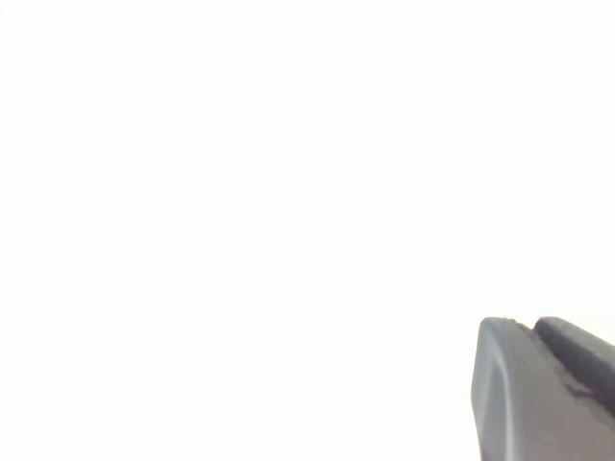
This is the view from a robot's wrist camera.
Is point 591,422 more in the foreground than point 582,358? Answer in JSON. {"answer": true}
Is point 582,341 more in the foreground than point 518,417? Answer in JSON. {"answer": false}
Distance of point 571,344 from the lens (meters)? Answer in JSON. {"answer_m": 0.095}
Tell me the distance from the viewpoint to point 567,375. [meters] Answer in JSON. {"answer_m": 0.087}
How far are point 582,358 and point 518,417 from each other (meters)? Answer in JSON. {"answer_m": 0.030}
